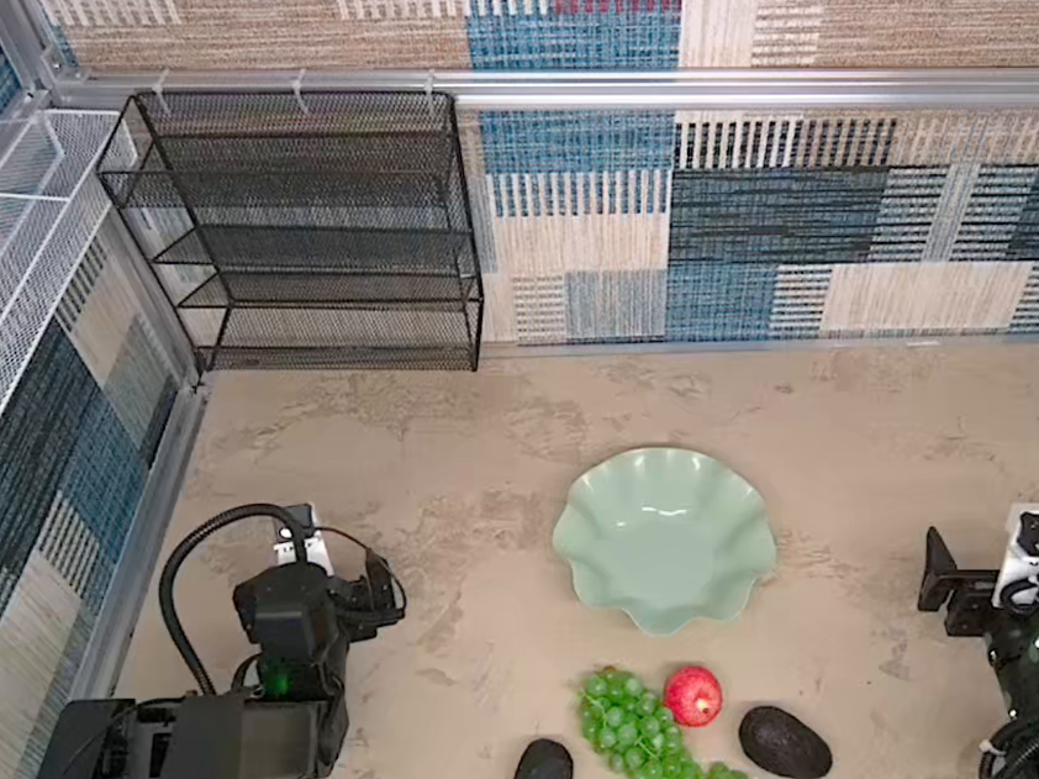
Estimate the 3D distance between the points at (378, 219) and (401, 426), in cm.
25.2
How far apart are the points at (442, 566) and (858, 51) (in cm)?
69.9
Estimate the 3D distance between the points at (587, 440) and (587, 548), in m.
0.163
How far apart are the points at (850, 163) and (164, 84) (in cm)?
73.7
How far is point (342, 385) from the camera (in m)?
1.210
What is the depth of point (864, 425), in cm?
115.4
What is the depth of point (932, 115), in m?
1.033
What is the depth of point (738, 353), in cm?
126.7
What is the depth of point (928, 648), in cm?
96.0
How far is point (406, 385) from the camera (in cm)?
120.2
